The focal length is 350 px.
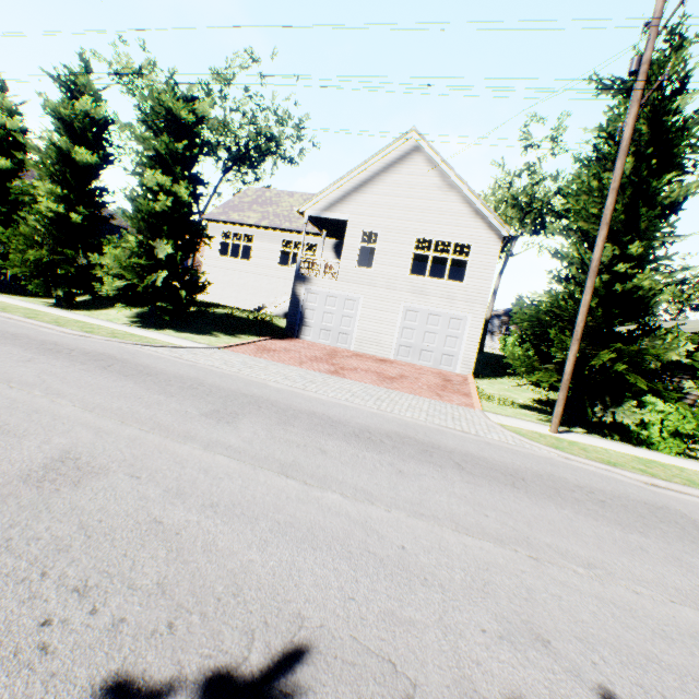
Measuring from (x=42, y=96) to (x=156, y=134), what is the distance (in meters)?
5.52

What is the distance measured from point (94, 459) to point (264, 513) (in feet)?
7.18

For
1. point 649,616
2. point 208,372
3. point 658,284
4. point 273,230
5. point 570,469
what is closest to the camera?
point 649,616

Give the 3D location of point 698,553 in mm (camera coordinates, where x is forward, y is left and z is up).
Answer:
(4637, -4629, -2702)

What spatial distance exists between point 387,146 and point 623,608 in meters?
18.8

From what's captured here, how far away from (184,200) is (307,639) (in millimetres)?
16666

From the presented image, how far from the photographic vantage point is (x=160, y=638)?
2191 millimetres

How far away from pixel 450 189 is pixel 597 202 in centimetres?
754

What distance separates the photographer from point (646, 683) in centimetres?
253

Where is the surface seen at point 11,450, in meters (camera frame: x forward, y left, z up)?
(3.95, 3.82, -1.14)

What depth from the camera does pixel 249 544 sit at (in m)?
3.17

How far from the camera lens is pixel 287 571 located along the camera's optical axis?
9.64 ft

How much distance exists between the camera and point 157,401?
21.2 ft

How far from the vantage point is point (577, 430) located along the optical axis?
11.3 m

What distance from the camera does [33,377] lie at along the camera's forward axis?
6.45m

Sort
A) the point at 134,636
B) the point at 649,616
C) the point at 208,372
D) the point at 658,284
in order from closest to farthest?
the point at 134,636, the point at 649,616, the point at 208,372, the point at 658,284

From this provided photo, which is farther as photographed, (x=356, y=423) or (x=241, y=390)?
(x=241, y=390)

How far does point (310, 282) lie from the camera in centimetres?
1912

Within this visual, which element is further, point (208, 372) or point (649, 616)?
point (208, 372)

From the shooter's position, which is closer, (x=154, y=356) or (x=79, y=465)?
(x=79, y=465)

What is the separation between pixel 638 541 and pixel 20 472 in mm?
7394

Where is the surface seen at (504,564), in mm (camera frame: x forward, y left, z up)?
(3594, -1589, -2207)

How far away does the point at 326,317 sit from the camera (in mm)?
19031
